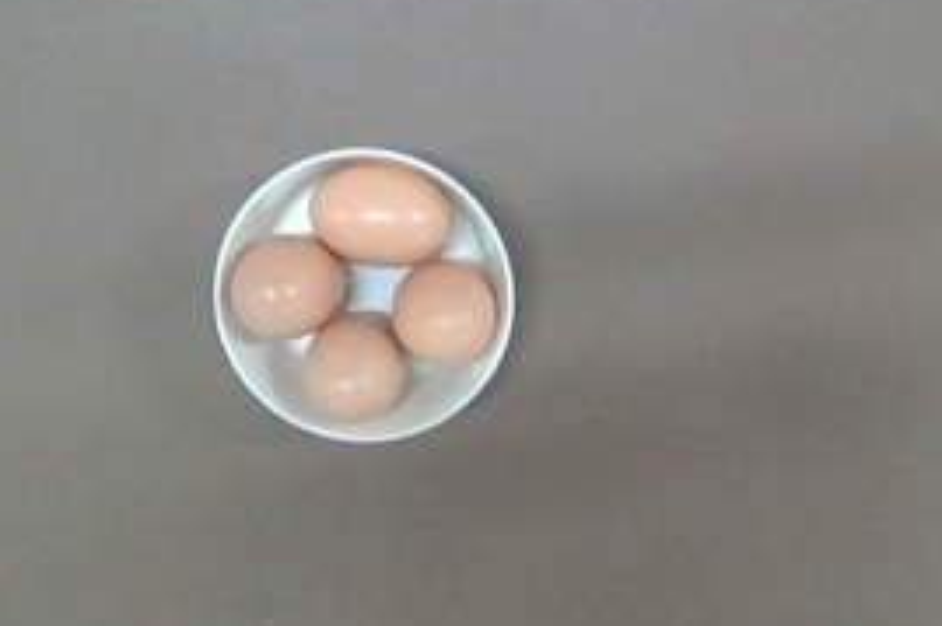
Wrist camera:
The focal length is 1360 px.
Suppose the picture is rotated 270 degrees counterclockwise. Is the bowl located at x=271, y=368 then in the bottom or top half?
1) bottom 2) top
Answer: 2)
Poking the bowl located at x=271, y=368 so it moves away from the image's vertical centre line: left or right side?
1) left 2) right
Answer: 2)
